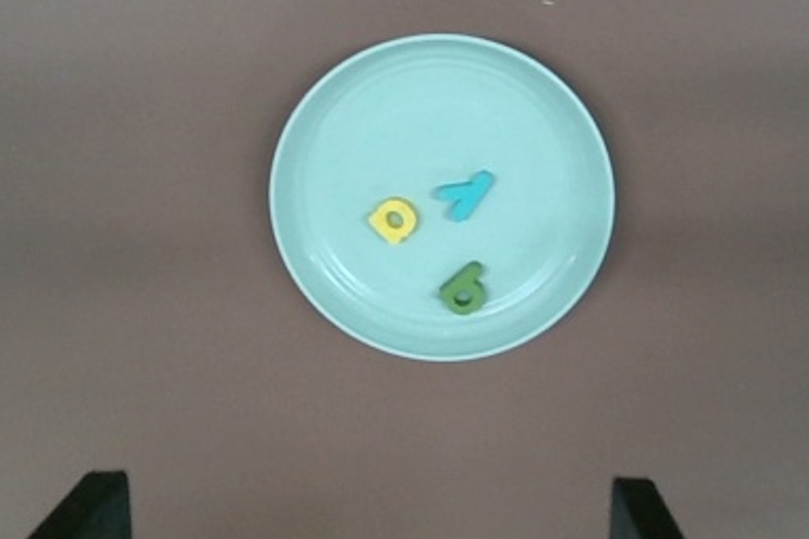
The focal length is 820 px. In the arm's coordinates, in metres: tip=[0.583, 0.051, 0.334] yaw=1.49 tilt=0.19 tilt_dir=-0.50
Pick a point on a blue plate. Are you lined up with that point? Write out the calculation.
Blue plate: pixel (438, 161)
Where the gripper would land: (450, 139)
Offset right in the picture ≈ -0.008 m
Offset up in the picture ≈ -0.014 m
Picture right, in the arm's axes = (cos(yaw), sin(yaw)) = (cos(1.49), sin(1.49)) = (0.081, 0.997)
Picture up, in the arm's axes = (-sin(yaw), cos(yaw)) = (-0.997, 0.081)
Move = offset right * picture right + offset up * picture up = -0.008 * (0.081, 0.997) + (-0.014) * (-0.997, 0.081) = (0.013, -0.009) m
New position = tip + move = (0.583, 0.051) + (0.013, -0.009) = (0.596, 0.042) m
Distance to move = sqrt(0.013^2 + (-0.009)^2) = 0.016 m
Lined up (within 0.02 m)? 0.016 < 0.02, so yes
